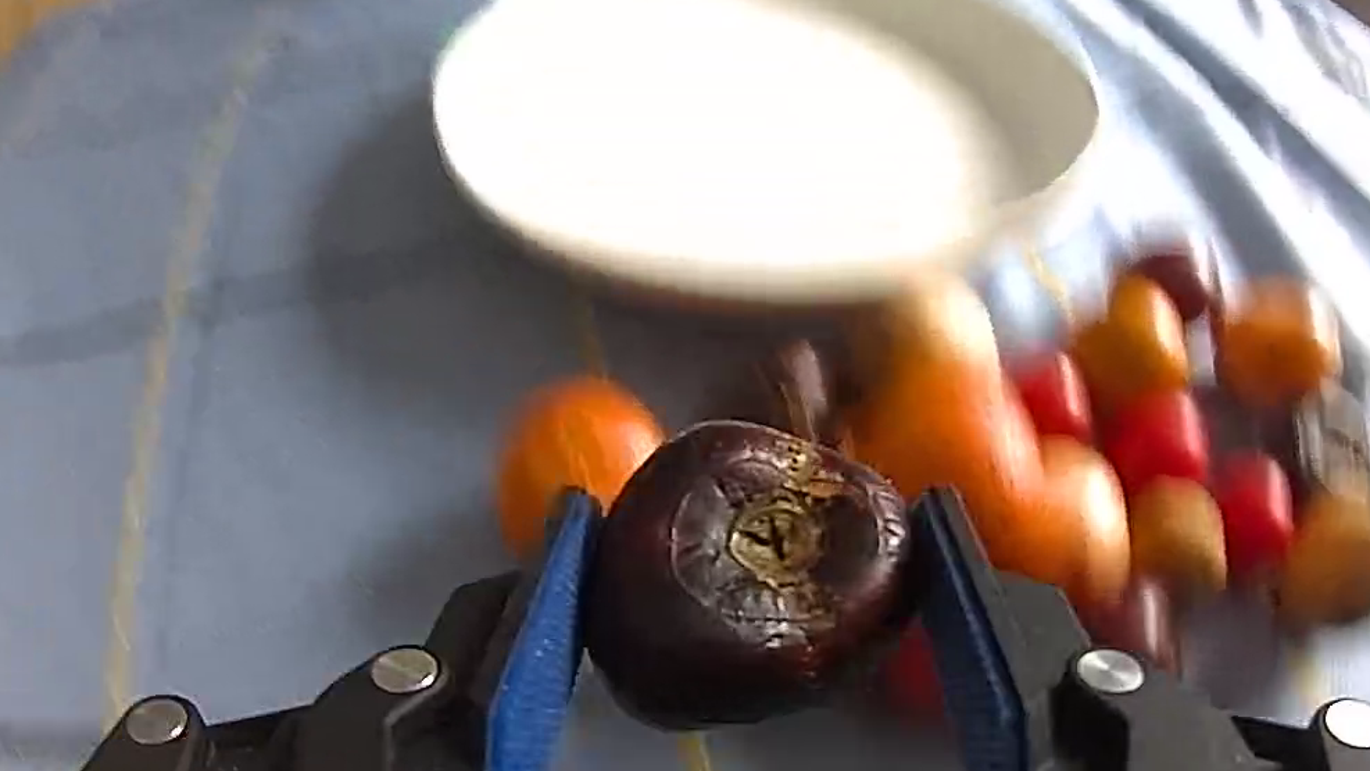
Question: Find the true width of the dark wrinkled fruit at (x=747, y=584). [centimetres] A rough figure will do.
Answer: Around 4 cm, I'd say.

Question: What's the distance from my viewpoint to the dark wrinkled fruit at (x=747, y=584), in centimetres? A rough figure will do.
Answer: It's roughly 10 cm from the lens.

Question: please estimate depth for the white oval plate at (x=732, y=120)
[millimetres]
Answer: It's roughly 341 mm from the lens.

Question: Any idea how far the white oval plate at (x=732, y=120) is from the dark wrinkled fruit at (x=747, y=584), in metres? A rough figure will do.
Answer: 0.26 m

